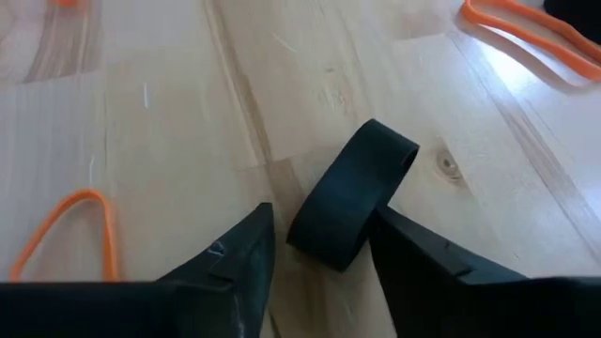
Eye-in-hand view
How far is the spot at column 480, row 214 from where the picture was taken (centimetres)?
It's 11.5cm away.
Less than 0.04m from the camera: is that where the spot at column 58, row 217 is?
No
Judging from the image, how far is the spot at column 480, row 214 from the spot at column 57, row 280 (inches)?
Approximately 5.9in.
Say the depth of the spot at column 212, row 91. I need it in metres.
I'd say 0.132m.
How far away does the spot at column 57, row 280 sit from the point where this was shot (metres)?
Roughly 0.098m from the viewpoint.
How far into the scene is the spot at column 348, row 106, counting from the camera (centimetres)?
Its depth is about 13.2cm.
